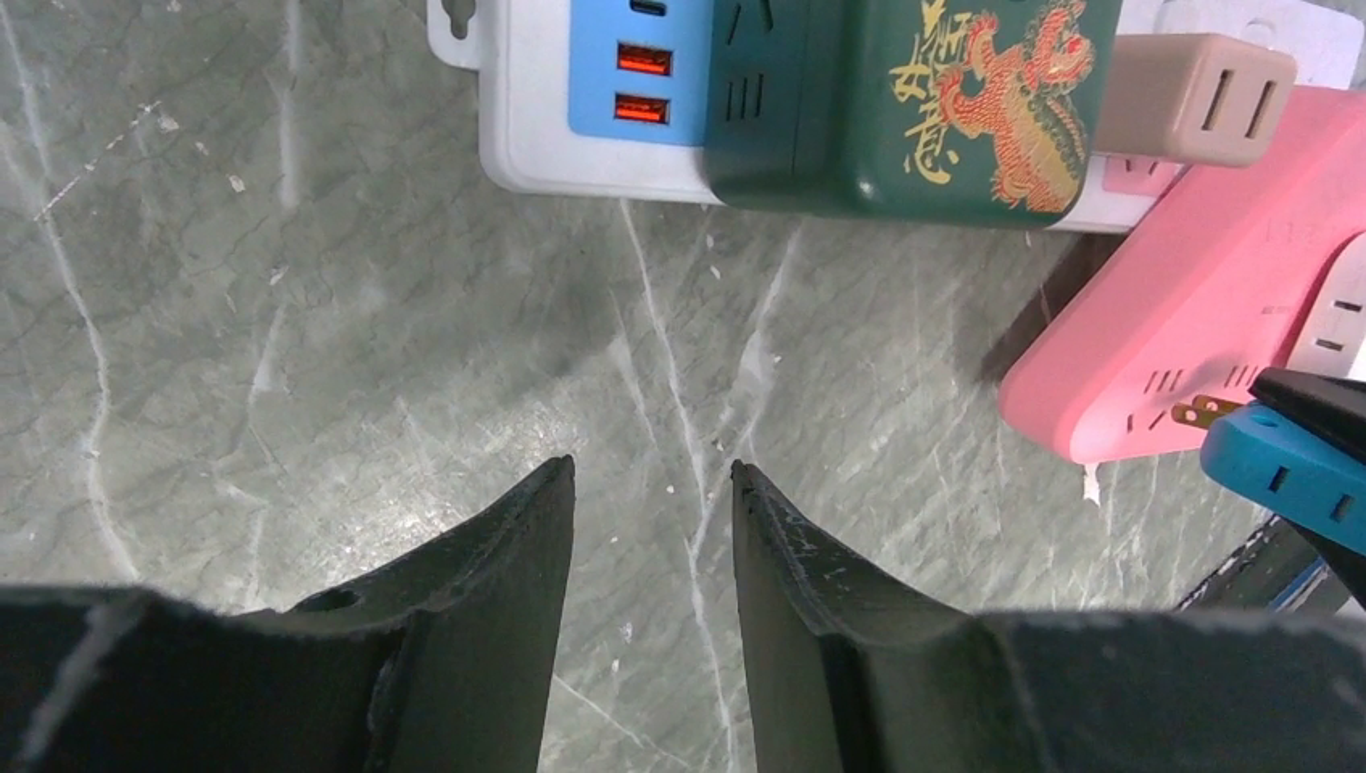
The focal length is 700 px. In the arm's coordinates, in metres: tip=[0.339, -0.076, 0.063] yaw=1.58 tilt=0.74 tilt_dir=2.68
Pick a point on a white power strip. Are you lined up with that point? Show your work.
White power strip: pixel (543, 160)
Spot straight below the gripper: (585, 409)
Offset right in the picture ≈ -0.016 m
Offset up in the picture ≈ 0.064 m
Picture right, in the arm's axes = (cos(yaw), sin(yaw)) = (cos(1.58), sin(1.58)) = (-0.009, 1.000)
Picture up, in the arm's axes = (-sin(yaw), cos(yaw)) = (-1.000, -0.009)
Move = offset right × picture right + offset up × picture up = -0.016 × (-0.009, 1.000) + 0.064 × (-1.000, -0.009) = (-0.064, -0.017) m
Target = tip + move = (0.339, -0.076) + (-0.064, -0.017) = (0.275, -0.093) m
Length of the move = √((-0.064)² + (-0.017)²) = 0.066 m
Lined up (within 0.02 m)? 0.066 ≥ 0.02, so no
